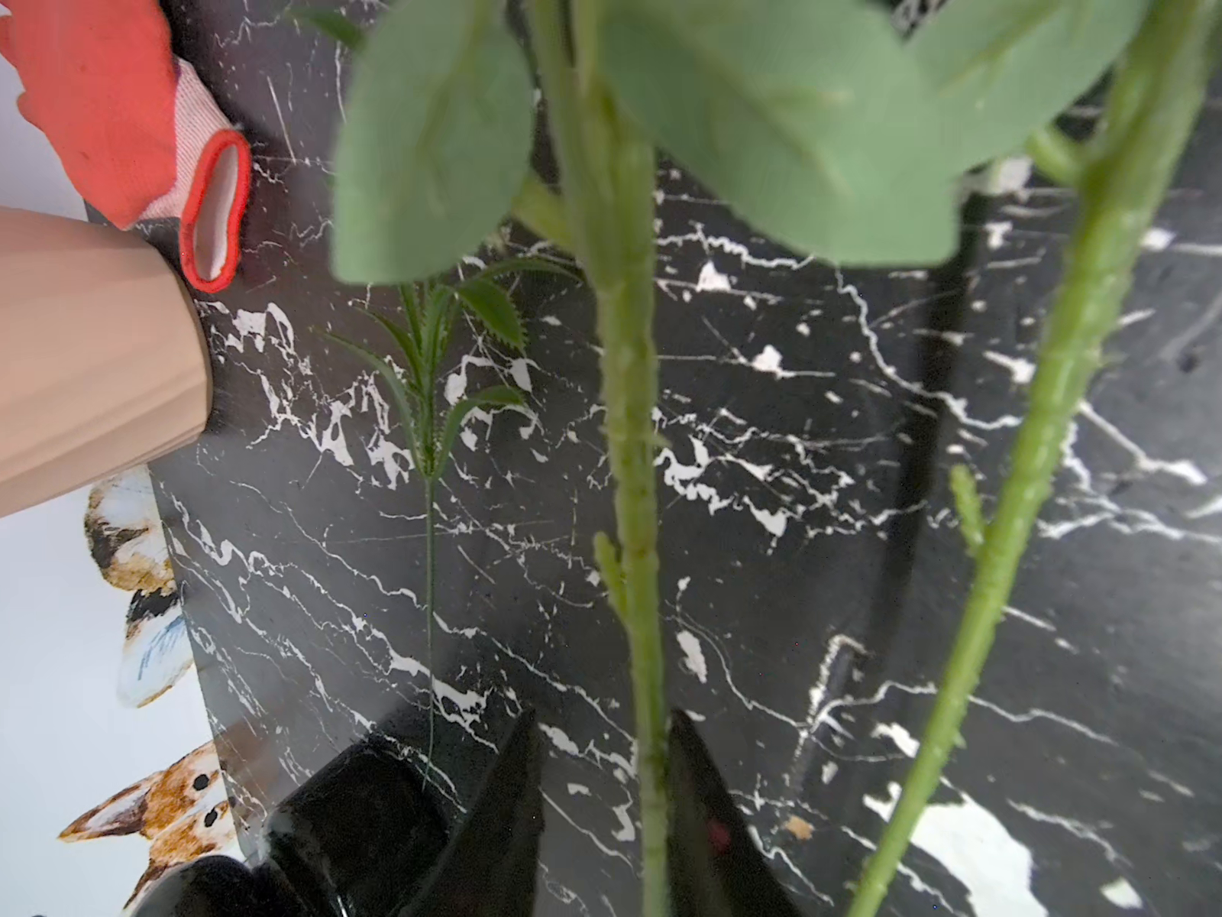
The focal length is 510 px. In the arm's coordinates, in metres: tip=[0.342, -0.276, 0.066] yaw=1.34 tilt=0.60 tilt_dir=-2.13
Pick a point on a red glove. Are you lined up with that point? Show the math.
Red glove: pixel (150, 147)
Spot straight below the gripper: (712, 599)
Error right in the image: about -0.233 m
Error up in the image: about 0.127 m
Image right, in the arm's axes = (cos(yaw), sin(yaw)) = (cos(1.34), sin(1.34)) = (0.229, 0.973)
Image up, in the arm's axes = (-sin(yaw), cos(yaw)) = (-0.973, 0.229)
Move = error right * image right + error up * image up = -0.233 * (0.229, 0.973) + 0.127 * (-0.973, 0.229) = (-0.177, -0.198) m
New position = tip + move = (0.342, -0.276) + (-0.177, -0.198) = (0.165, -0.474) m
Length of the move = sqrt((-0.177)^2 + (-0.198)^2) = 0.266 m
Lined up (within 0.02 m)? 0.266 >= 0.02, so no
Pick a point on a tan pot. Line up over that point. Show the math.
Tan pot: pixel (48, 358)
Spot straight below the gripper: (712, 599)
Error right in the image: about -0.256 m
Error up in the image: about 0.052 m
Image right, in the arm's axes = (cos(yaw), sin(yaw)) = (cos(1.34), sin(1.34)) = (0.229, 0.973)
Image up, in the arm's axes = (-sin(yaw), cos(yaw)) = (-0.973, 0.229)
Move = error right * image right + error up * image up = -0.256 * (0.229, 0.973) + 0.052 * (-0.973, 0.229) = (-0.109, -0.237) m
New position = tip + move = (0.342, -0.276) + (-0.109, -0.237) = (0.233, -0.513) m
Length of the move = sqrt((-0.109)^2 + (-0.237)^2) = 0.261 m
Already lined up (within 0.02 m)? 0.261 >= 0.02, so no
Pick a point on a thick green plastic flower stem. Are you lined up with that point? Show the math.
Thick green plastic flower stem: pixel (1091, 310)
Spot straight below the gripper: (712, 599)
Error right in the image: about 0.062 m
Error up in the image: about 0.072 m
Image right, in the arm's axes = (cos(yaw), sin(yaw)) = (cos(1.34), sin(1.34)) = (0.229, 0.973)
Image up, in the arm's axes = (-sin(yaw), cos(yaw)) = (-0.973, 0.229)
Move = error right * image right + error up * image up = 0.062 * (0.229, 0.973) + 0.072 * (-0.973, 0.229) = (-0.056, 0.077) m
New position = tip + move = (0.342, -0.276) + (-0.056, 0.077) = (0.286, -0.199) m
Length of the move = sqrt((-0.056)^2 + 0.077^2) = 0.095 m
Lined up (within 0.02 m)? 0.095 >= 0.02, so no
